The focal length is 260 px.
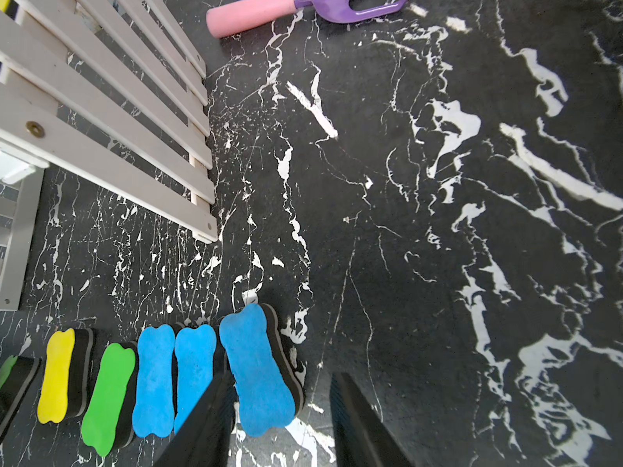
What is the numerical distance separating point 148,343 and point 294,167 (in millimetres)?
177

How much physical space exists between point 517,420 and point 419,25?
10.16 inches

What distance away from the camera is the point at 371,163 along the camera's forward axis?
20.4 cm

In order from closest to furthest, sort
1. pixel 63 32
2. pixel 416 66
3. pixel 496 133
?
pixel 63 32, pixel 496 133, pixel 416 66

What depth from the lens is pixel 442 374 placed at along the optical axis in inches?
6.16

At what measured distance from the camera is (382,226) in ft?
0.619

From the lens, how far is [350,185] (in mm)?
204

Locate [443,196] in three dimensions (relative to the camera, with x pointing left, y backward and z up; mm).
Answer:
(-85, -183, 22)

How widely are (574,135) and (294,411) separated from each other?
0.735ft

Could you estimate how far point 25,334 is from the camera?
26.5 centimetres

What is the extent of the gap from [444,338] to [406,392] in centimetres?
3.7

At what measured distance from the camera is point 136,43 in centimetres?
18.5

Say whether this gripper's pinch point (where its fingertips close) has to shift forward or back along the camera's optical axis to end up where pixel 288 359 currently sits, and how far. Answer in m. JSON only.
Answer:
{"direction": "forward", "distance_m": 0.087}

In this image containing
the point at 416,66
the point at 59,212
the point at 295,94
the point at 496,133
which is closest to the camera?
the point at 496,133

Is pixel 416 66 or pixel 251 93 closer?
pixel 416 66

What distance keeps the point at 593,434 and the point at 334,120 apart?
8.86 inches

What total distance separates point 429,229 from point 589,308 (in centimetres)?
8.1

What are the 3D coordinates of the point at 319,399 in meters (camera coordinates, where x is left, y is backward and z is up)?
(-0.004, -0.169, -0.100)

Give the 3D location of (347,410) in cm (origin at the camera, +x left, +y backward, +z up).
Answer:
(-1.0, -8.0, -5.0)

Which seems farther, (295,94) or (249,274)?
(295,94)

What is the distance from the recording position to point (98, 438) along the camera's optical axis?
18.2cm

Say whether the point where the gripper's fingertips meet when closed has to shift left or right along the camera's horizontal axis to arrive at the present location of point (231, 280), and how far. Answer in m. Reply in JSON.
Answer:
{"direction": "left", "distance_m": 0.056}

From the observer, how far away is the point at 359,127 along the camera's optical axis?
8.46 inches

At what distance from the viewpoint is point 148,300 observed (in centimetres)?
22.8

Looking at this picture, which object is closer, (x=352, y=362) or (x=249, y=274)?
(x=352, y=362)

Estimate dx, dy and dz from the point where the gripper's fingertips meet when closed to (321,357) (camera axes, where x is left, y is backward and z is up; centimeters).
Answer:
(-1.6, -8.2, -2.6)

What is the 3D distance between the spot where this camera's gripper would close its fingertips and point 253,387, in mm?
84
